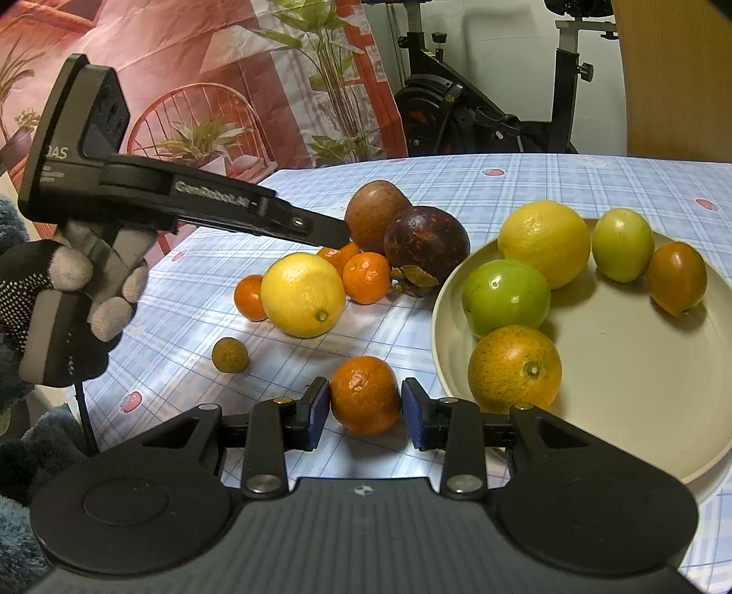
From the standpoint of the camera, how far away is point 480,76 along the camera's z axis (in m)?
1.12

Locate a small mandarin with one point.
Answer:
(364, 395)

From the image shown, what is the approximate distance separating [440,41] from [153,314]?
3.821 feet

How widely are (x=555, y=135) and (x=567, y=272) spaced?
2.975 feet

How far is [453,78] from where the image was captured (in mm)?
966

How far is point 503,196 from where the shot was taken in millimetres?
320

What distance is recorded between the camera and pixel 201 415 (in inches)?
3.19

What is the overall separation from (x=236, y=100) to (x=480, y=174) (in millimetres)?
805

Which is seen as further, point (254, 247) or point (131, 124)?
point (131, 124)

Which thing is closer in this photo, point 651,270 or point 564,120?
point 651,270

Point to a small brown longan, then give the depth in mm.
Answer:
(230, 354), 221 mm

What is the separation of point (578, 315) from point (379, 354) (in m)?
0.12

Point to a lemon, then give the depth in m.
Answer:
(545, 242), 0.170 m

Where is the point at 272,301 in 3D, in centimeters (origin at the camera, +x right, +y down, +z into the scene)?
(-5.6, -0.1, 20.6)

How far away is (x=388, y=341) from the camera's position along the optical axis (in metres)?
0.22

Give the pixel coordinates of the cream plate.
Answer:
(618, 366)

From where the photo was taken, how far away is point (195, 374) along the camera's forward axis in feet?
0.81

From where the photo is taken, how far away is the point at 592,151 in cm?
94.4

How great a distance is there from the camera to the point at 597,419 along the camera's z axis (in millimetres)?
126

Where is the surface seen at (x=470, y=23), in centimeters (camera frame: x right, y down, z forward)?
(42.3, -111.4, 97.4)

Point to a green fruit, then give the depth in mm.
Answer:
[506, 297], 156 mm

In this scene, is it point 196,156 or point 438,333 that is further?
point 196,156
